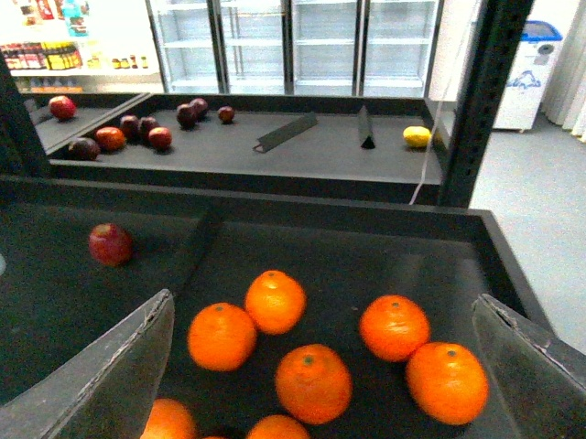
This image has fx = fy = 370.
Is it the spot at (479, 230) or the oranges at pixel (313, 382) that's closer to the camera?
the oranges at pixel (313, 382)
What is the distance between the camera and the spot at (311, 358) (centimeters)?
44.1 cm
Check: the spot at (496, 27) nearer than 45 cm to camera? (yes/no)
no
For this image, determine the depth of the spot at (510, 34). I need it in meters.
0.592 m
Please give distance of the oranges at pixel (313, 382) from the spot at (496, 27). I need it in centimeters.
60.6 cm
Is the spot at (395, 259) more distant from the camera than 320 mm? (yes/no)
yes
